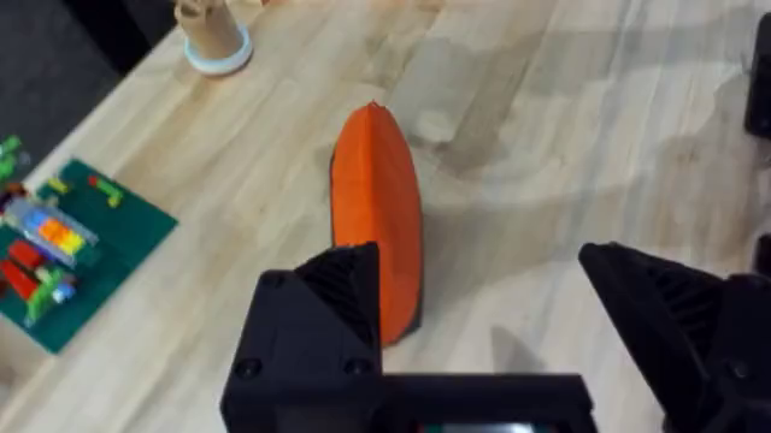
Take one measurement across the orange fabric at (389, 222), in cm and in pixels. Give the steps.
Real size ~ 8.0 cm
Edge pixels: (332, 226), (420, 221)
Size in pixels = sqrt((420 - 332)**2 + (226 - 221)**2) = 88 px
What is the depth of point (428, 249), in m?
0.435
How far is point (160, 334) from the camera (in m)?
0.404
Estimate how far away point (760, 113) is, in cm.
47.8
